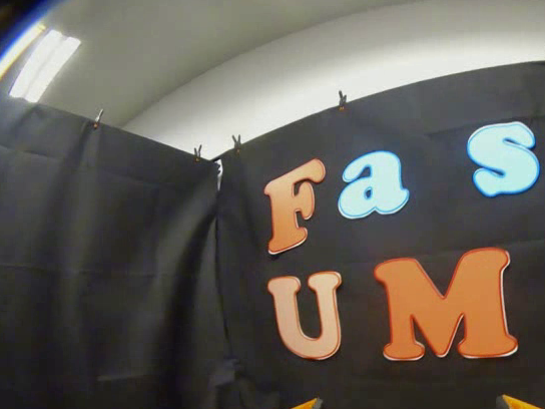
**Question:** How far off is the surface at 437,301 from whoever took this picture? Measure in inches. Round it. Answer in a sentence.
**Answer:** Its depth is about 30in.

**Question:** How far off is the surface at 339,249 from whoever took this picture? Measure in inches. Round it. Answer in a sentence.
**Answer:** Its depth is about 42in.

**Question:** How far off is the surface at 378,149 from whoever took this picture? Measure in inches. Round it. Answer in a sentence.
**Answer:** Its depth is about 43in.

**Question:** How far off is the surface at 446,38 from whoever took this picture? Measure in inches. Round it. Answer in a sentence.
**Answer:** Its depth is about 49in.

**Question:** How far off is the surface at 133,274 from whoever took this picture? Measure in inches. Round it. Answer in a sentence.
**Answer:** Its depth is about 46in.

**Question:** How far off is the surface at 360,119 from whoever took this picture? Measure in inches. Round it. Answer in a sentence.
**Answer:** Its depth is about 48in.

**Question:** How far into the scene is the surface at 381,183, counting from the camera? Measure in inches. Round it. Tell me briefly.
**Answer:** 40in.

